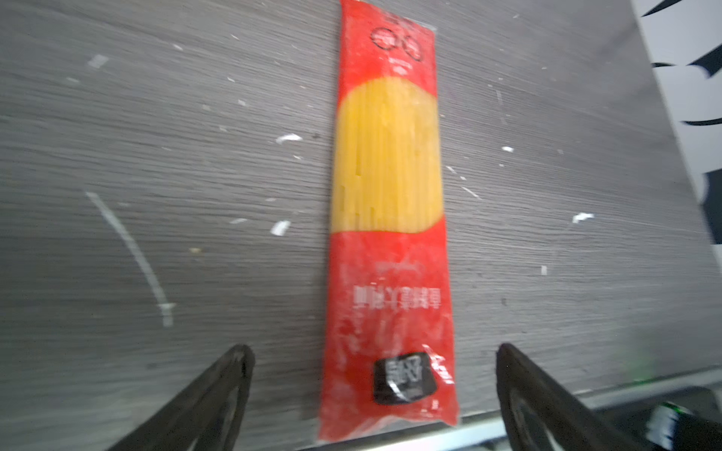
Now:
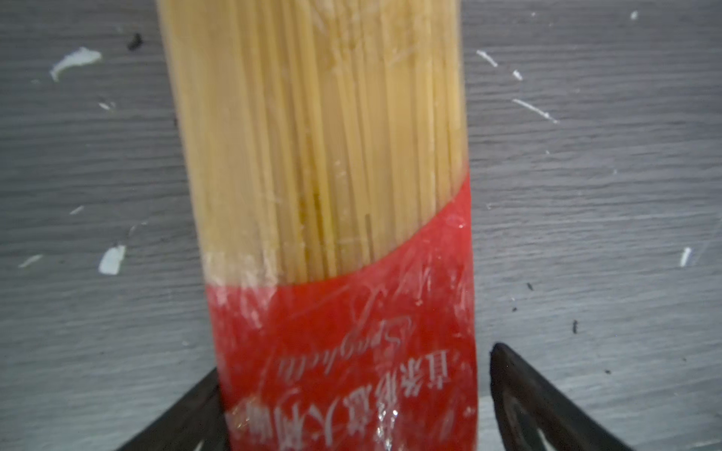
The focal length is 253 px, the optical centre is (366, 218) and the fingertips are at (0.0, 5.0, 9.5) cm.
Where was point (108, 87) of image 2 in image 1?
[300, 150]
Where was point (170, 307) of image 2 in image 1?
[304, 259]
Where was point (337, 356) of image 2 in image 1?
[399, 266]
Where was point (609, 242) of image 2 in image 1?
[510, 257]
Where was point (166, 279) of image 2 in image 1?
[305, 242]
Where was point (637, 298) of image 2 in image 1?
[528, 289]
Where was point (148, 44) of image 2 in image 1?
[320, 138]
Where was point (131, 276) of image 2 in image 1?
[288, 238]
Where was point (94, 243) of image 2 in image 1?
[274, 217]
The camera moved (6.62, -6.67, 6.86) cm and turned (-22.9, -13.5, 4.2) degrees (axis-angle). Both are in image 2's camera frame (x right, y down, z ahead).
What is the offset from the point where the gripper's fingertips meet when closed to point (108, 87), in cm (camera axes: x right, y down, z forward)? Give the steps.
Same point in image 1: (300, 150)
Lens distortion: small
Without the rotation = (300, 150) rotated by (22.9, 13.5, -4.2) degrees = (345, 31)
Parallax in x = 345 - 108 = 237 px
Pixels from centre = 345 - 366 = -21 px
Depth = (focal length · move right - pixels from centre · move ahead) / parallax = (253 · 6.62 - (-21) · 6.86) / 237 = (1674.86 - (-144.06)) / 237 = 1818.92 / 237 = 7.7 cm
Right of the camera ≈ -8.0 cm
Down from the camera ≈ -3.7 cm
From the fingertips = (right, down, depth) - fingertips = (-8.0, -3.7, 7.7) - (0.0, 5.0, 9.5) = (-8.0, -8.7, -1.8) cm
Between the fingers? no
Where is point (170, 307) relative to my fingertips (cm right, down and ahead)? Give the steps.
Same point in image 1: (304, 259)
Lens distortion: small
Without the rotation = (304, 259) rotated by (22.9, 13.5, -4.2) degrees = (364, 158)
Parallax in x = 364 - 170 = 194 px
Pixels from centre = 364 - 366 = -2 px
Depth = (focal length · move right - pixels from centre · move ahead) / parallax = (253 · 6.62 - (-2) · 6.86) / 194 = (1674.86 - (-13.72)) / 194 = 1688.58 / 194 = 8.7 cm
Right of the camera ≈ -6.8 cm
Down from the camera ≈ 2.9 cm
From the fingertips = (right, down, depth) - fingertips = (-6.8, 2.9, 8.7) - (0.0, 5.0, 9.5) = (-6.8, -2.1, -0.8) cm
Between the fingers? no
